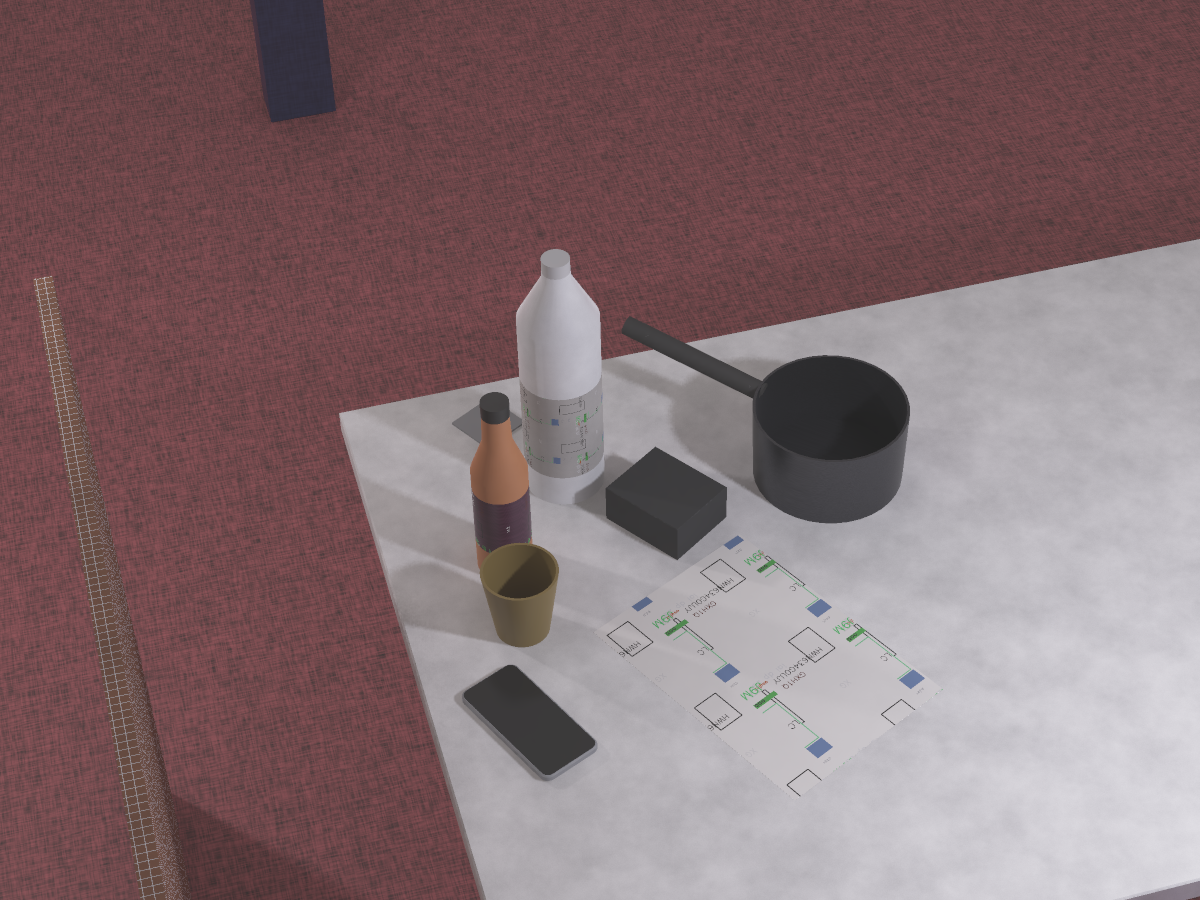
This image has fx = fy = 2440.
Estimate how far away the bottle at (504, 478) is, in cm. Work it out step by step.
True size ≈ 5.8 cm
Edges: (471, 481), (528, 477)
Size in the image = √((528 − 471)² + (481 − 477)²) = 57 px
Distance = focal length × true size / size in the image = 2440 × 5.8 / 57 = 248.3 cm
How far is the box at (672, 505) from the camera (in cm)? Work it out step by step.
True size ≈ 11.3 cm
Edges: (621, 475), (711, 529)
Size in the image = √((711 − 621)² + (529 − 475)²) = 105 px
Distance = focal length × true size / size in the image = 2440 × 11.3 / 105 = 262.6 cm
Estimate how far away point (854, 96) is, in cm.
423.2
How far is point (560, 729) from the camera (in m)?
2.426
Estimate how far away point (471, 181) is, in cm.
408.1
